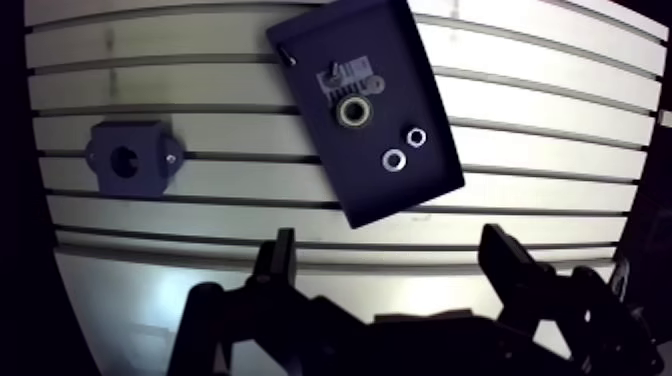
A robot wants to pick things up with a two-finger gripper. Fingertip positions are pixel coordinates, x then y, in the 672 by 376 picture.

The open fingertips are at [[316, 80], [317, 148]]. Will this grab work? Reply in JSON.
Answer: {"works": false, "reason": "misses"}

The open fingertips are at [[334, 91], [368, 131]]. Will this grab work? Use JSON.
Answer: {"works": true}

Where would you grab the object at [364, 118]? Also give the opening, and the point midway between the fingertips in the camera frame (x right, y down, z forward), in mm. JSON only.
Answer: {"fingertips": [[328, 125], [377, 94]], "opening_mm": 55, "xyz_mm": [30, -77, 357]}

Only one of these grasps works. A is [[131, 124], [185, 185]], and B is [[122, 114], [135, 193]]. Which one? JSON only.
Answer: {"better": "B", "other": "finger_hits_object"}

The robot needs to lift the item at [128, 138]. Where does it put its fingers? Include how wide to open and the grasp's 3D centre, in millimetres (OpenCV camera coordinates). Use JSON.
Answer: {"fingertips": [[149, 114], [167, 193]], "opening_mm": 88, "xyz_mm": [-170, -39, 373]}

